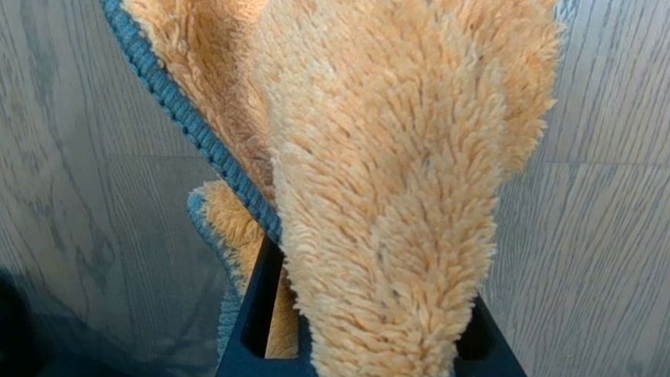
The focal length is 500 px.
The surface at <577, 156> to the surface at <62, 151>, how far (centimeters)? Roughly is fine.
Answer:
About 43 centimeters.
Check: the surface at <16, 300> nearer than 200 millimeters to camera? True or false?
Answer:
False.
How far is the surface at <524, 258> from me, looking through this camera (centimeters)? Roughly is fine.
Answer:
About 47 centimeters.
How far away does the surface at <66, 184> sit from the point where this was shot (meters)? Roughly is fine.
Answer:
About 0.44 meters.
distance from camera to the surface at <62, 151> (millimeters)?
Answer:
About 425 millimeters.
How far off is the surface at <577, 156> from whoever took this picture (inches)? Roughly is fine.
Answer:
About 17 inches.
